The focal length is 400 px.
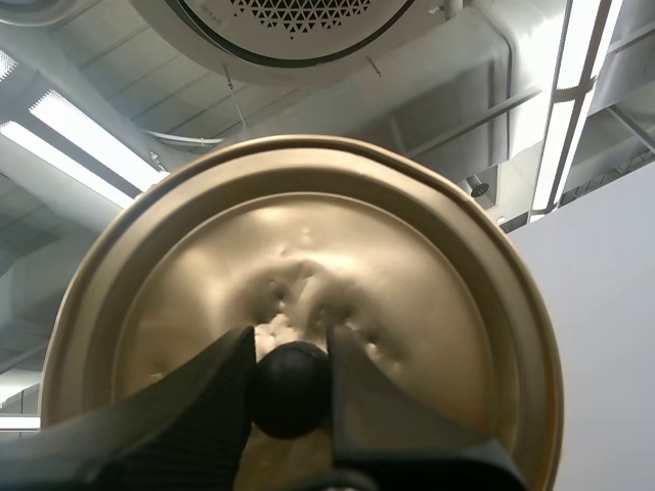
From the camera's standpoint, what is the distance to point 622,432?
0.55 meters

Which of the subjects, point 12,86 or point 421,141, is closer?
point 12,86

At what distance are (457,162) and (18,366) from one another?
2.69 metres

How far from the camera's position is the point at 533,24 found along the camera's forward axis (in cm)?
150.6

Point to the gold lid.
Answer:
(308, 297)

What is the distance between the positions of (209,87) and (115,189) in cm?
52.3

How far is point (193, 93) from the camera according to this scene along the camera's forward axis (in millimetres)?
1532

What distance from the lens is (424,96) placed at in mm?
1673

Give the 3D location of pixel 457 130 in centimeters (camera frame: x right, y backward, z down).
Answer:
(58.5, -186.1, -51.2)

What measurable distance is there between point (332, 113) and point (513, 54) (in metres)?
0.76

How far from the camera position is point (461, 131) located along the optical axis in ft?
6.11

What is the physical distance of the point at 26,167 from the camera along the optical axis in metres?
1.34

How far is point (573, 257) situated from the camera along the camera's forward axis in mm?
682

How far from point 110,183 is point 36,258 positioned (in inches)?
39.55

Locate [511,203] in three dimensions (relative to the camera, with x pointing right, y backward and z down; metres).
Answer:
(1.231, -2.745, -0.255)

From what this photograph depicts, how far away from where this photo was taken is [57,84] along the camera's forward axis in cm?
109.7

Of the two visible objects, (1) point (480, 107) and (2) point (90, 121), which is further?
(1) point (480, 107)

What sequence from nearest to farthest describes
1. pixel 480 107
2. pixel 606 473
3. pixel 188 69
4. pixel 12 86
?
pixel 606 473 < pixel 12 86 < pixel 188 69 < pixel 480 107
